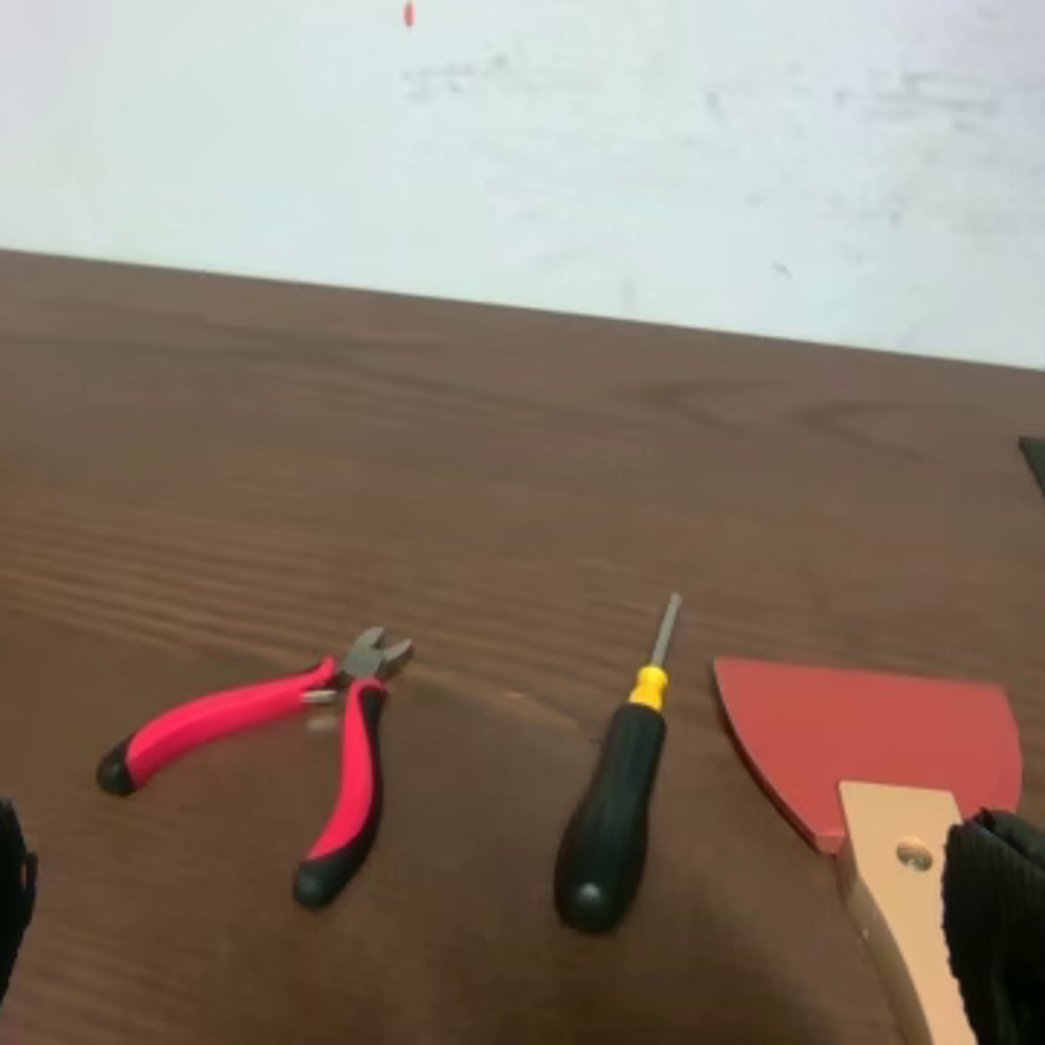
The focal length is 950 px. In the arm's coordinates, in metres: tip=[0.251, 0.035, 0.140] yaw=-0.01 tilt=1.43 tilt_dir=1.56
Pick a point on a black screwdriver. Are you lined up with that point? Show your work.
Black screwdriver: pixel (605, 840)
Where the gripper would land if lowered vertically: below the image
Gap right in the image ≈ 0.037 m
Gap up in the image ≈ 0.108 m
Image right, in the arm's axes = (cos(yaw), sin(yaw)) = (cos(-0.01), sin(-0.01)) = (1.000, -0.010)
Image up, in the arm's axes = (-sin(yaw), cos(yaw)) = (0.010, 1.000)
Move = gap right * image right + gap up * image up = 0.037 * (1.000, -0.010) + 0.108 * (0.010, 1.000) = (0.038, 0.108) m
Goal = tip + move = (0.251, 0.035) + (0.038, 0.108) = (0.289, 0.143) m
Length of the move = sqrt(0.038^2 + 0.108^2) = 0.114 m
Lined up (within 0.02 m)? 0.114 >= 0.02, so no
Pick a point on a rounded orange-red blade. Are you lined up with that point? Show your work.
Rounded orange-red blade: pixel (828, 724)
Where the gripper would land if lowered vertically: below the image
Gap right in the image ≈ 0.114 m
Gap up in the image ≈ 0.157 m
Image right, in the arm's axes = (cos(yaw), sin(yaw)) = (cos(-0.01), sin(-0.01)) = (1.000, -0.010)
Image up, in the arm's axes = (-sin(yaw), cos(yaw)) = (0.010, 1.000)
Move = gap right * image right + gap up * image up = 0.114 * (1.000, -0.010) + 0.157 * (0.010, 1.000) = (0.116, 0.156) m
Goal = tip + move = (0.251, 0.035) + (0.116, 0.156) = (0.367, 0.191) m
Length of the move = sqrt(0.116^2 + 0.156^2) = 0.194 m
Lined up (within 0.02 m)? 0.194 >= 0.02, so no
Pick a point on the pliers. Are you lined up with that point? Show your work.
Pliers: pixel (236, 709)
Where the gripper would land if lowered vertically: below the image
Gap right in the image ≈ -0.079 m
Gap up in the image ≈ 0.160 m
Image right, in the arm's axes = (cos(yaw), sin(yaw)) = (cos(-0.01), sin(-0.01)) = (1.000, -0.010)
Image up, in the arm's axes = (-sin(yaw), cos(yaw)) = (0.010, 1.000)
Move = gap right * image right + gap up * image up = -0.079 * (1.000, -0.010) + 0.160 * (0.010, 1.000) = (-0.077, 0.161) m
Goal = tip + move = (0.251, 0.035) + (-0.077, 0.161) = (0.174, 0.196) m
Length of the move = sqrt((-0.077)^2 + 0.161^2) = 0.178 m
Lined up (within 0.02 m)? 0.178 >= 0.02, so no
